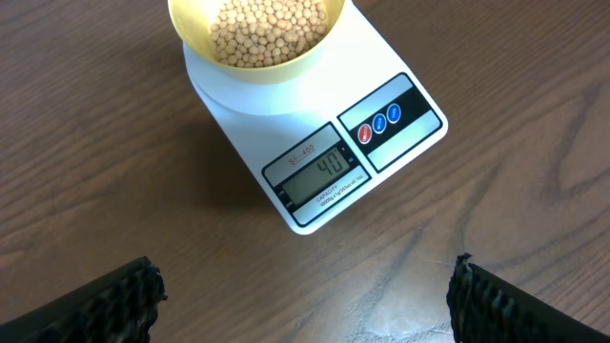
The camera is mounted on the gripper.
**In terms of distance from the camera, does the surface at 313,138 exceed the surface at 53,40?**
No

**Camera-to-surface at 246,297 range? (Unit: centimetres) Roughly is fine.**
24 centimetres

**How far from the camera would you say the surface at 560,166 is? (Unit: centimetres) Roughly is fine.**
25 centimetres

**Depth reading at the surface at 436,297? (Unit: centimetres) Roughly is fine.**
23 centimetres

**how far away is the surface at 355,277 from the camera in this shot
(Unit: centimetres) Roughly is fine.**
24 centimetres

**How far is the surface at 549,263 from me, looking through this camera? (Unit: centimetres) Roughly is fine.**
24 centimetres

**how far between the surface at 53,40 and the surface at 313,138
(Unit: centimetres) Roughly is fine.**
28 centimetres

